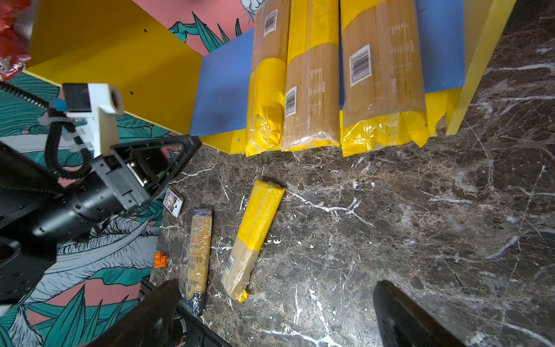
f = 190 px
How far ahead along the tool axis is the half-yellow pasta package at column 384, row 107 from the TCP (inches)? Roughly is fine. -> Estimated 6 inches.
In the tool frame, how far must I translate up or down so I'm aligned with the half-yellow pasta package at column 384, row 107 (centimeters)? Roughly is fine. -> Move 6 centimeters up.
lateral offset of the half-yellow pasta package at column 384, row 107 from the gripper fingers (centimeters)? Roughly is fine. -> Best guess: 11 centimeters to the right.
